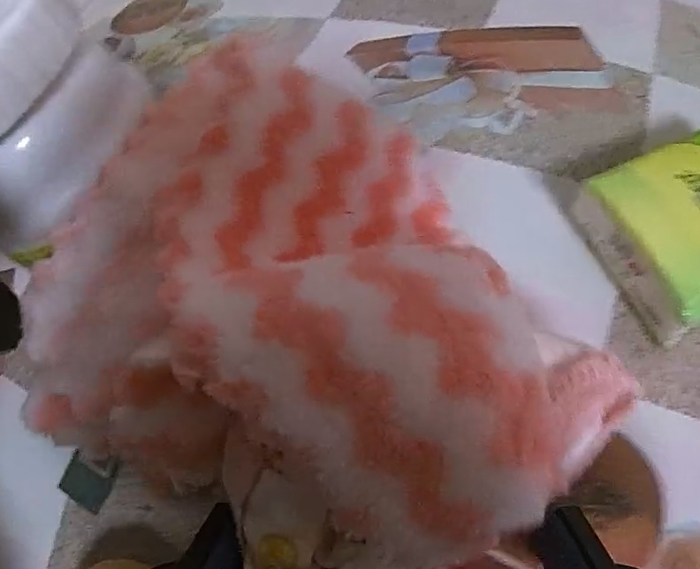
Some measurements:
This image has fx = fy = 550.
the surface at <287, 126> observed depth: 11.4 centimetres
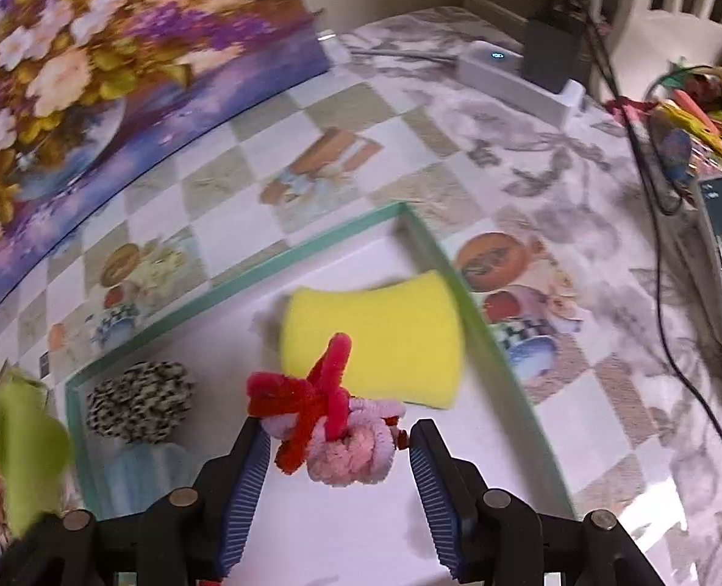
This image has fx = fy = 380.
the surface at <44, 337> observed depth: 28.3 centimetres
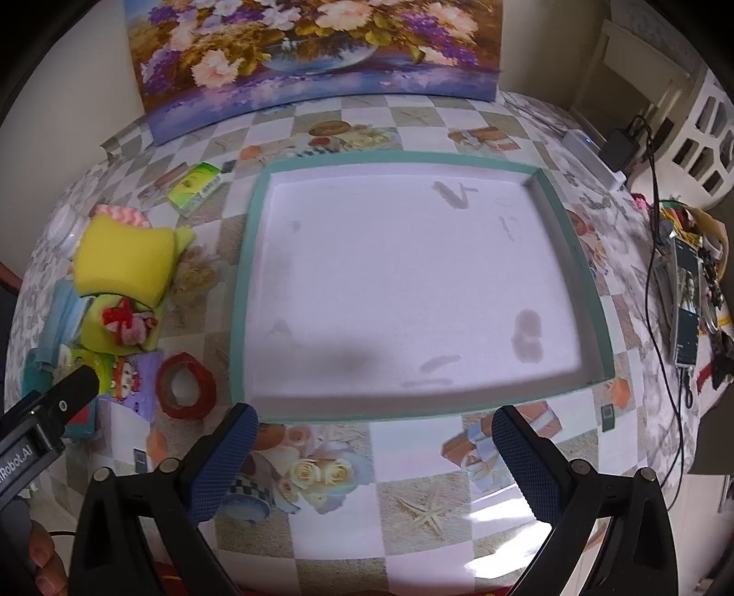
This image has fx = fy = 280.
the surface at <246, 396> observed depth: 18.3 centimetres
